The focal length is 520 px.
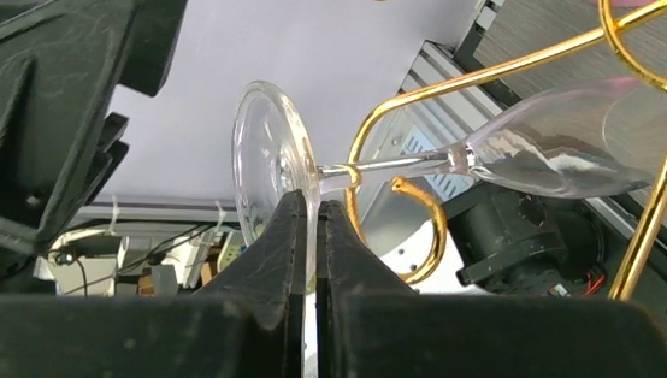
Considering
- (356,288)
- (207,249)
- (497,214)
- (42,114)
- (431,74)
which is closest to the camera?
(356,288)

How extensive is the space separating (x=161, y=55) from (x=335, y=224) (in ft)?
0.537

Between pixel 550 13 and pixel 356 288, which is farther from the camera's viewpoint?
pixel 550 13

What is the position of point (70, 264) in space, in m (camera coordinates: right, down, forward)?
(-0.325, 0.092, 0.641)

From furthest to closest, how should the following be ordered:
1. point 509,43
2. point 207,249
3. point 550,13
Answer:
point 207,249 > point 509,43 > point 550,13

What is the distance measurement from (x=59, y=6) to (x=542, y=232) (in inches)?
13.10

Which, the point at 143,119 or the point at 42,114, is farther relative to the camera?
the point at 143,119

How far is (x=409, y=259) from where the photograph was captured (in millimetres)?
403

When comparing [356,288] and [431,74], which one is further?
[431,74]

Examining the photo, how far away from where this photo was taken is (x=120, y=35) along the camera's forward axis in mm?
145

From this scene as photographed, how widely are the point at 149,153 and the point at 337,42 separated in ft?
0.850

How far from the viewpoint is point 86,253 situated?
2.153 feet

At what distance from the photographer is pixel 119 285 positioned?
68.3cm

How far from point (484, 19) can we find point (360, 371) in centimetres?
62.5

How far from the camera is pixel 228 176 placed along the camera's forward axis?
68.5cm

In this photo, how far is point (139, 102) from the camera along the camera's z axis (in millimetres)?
562

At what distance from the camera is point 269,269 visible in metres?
0.093

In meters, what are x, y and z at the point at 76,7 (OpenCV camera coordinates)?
(-0.073, -0.051, 0.142)

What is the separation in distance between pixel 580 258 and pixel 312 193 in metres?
0.361

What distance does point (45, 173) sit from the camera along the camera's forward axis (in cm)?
16.0

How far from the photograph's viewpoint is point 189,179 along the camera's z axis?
66.4 cm

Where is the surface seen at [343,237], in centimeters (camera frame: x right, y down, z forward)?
(0.2, 1.0, 11.0)

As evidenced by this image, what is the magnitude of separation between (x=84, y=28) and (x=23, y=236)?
66 mm
